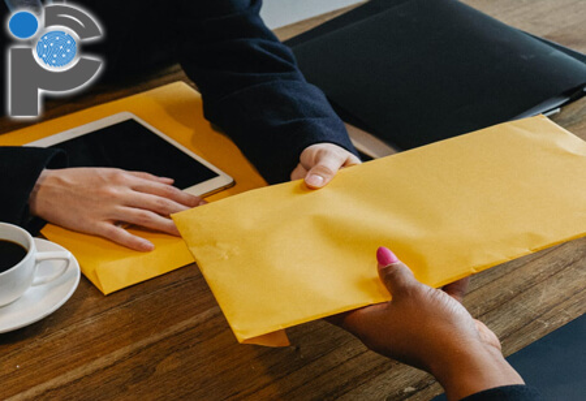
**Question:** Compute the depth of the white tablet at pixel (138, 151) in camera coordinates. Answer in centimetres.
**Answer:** 107.4 cm

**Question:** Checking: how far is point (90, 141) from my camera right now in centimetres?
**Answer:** 109.2 cm

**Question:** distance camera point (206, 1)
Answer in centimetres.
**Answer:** 118.4 cm

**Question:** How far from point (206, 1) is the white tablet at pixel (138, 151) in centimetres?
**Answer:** 22.1 cm

